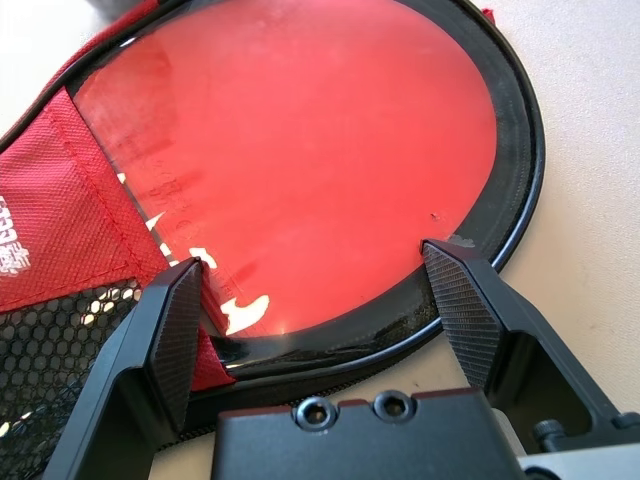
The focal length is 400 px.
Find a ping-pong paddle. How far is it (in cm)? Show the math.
Pixel: (301, 150)
Edge pixels: (158, 232), (455, 43)
Apparent span = √((455 − 158)² + (232 − 43)²) = 352 px
Actual span ≈ 13.6 cm
Depth = focal length × actual span ÷ apparent span = 400 × 13.6 ÷ 352 = 15.5 cm
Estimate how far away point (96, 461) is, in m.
0.062
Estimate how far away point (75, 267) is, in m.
0.143
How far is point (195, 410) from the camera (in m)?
0.118
